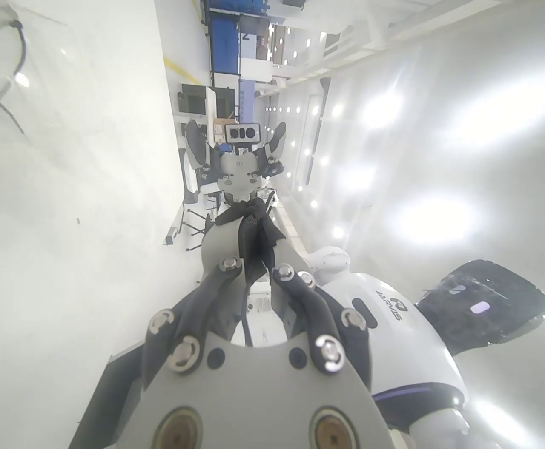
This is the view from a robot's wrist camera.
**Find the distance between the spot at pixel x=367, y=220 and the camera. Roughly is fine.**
450 centimetres

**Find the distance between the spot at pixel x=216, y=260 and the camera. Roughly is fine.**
11 centimetres

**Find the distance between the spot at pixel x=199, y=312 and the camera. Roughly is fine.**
7 centimetres

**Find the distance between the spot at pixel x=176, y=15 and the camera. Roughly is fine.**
298 centimetres

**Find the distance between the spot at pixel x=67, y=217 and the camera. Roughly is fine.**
23 centimetres

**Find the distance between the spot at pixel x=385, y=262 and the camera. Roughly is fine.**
411 centimetres

